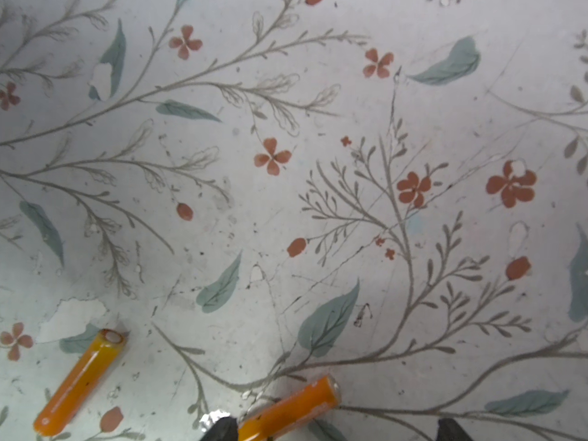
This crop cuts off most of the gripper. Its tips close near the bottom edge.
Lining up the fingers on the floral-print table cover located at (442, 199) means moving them 0.042 m to the right and 0.055 m up.
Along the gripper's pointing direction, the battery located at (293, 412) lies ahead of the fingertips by 0.013 m.
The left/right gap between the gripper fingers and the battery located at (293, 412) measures 0.014 m to the left.
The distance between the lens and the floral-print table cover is 0.117 m.
